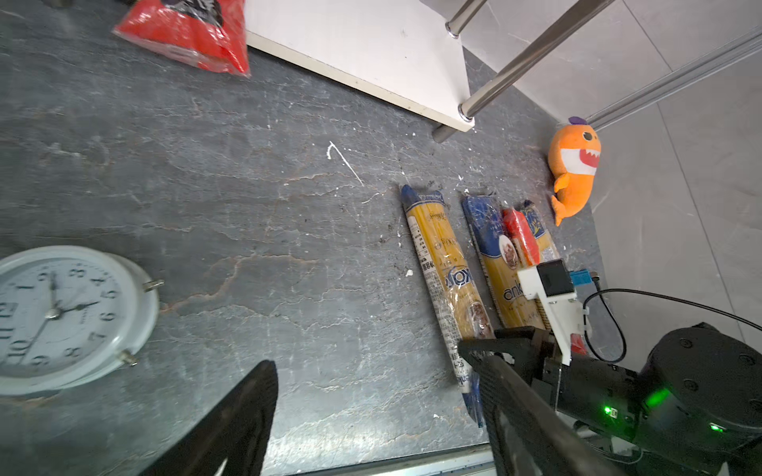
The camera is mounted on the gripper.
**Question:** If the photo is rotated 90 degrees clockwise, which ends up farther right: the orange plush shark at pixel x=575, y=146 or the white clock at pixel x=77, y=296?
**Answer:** The orange plush shark

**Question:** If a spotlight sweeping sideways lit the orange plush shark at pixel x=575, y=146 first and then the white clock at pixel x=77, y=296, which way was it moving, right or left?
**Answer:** Left

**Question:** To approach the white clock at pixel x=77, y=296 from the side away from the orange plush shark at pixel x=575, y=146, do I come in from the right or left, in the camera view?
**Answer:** Left

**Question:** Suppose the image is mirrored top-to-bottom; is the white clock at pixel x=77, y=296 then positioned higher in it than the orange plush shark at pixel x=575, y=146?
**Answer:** Yes

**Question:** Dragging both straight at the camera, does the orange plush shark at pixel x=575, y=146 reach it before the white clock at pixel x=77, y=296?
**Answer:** No

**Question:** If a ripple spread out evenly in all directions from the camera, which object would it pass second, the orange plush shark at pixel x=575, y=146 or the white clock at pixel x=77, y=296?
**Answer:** The orange plush shark

